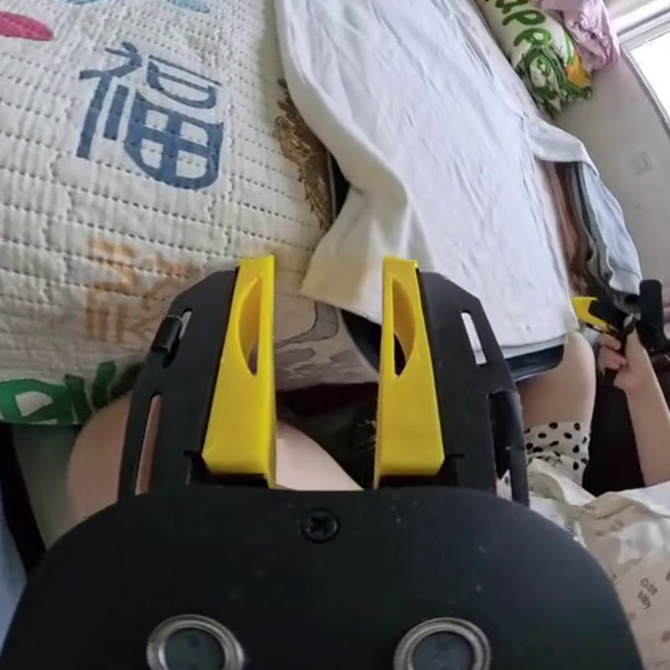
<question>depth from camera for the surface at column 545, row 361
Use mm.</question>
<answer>680 millimeters from the camera.</answer>
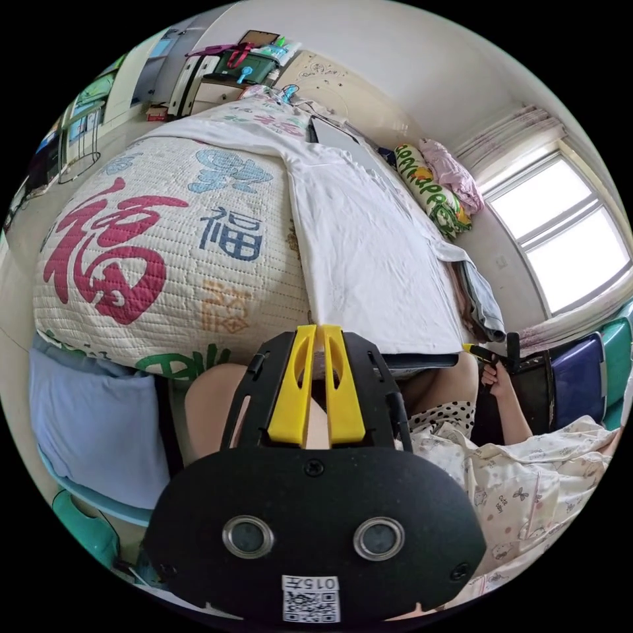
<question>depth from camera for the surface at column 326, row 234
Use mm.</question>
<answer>432 millimeters from the camera.</answer>
